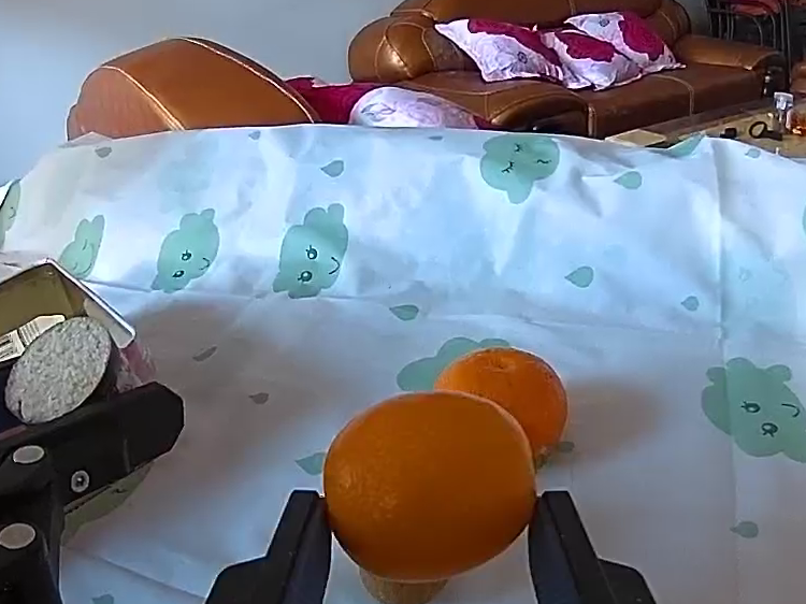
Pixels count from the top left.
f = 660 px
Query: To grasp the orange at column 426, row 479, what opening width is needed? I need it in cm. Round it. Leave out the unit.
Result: 4
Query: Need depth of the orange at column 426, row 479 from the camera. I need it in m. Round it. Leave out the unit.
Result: 0.11
